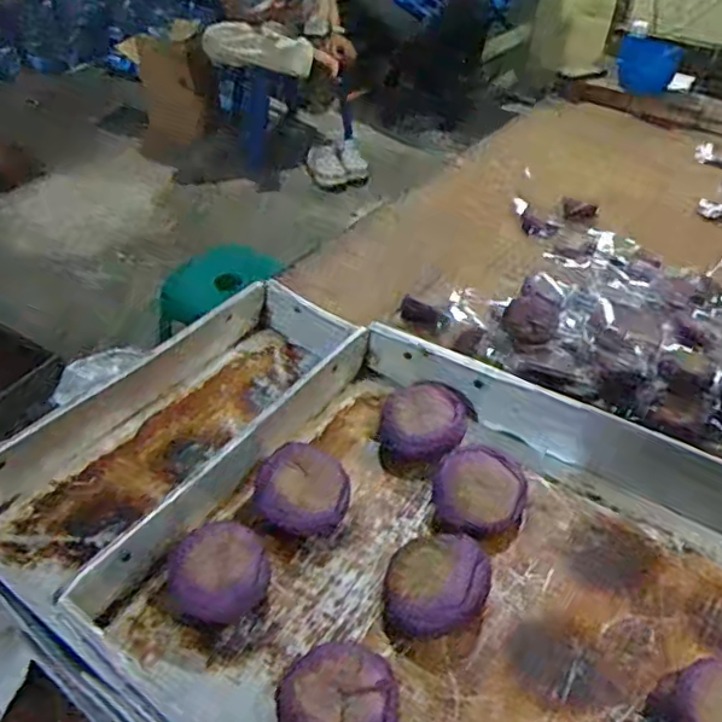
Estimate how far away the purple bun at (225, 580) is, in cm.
55.5
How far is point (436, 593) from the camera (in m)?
0.536
